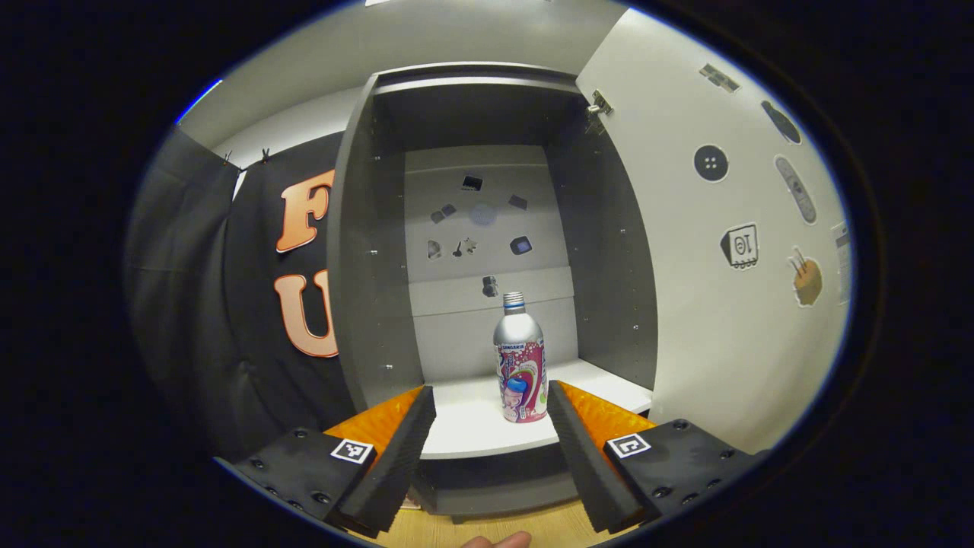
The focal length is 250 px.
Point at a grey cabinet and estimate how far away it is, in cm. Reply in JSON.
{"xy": [366, 250], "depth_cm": 27.1}
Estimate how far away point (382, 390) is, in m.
0.24
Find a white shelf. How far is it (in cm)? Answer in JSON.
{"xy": [472, 426], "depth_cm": 28.6}
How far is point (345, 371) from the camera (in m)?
0.19
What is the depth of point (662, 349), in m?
0.25
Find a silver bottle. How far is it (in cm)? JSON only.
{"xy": [521, 364], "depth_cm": 27.6}
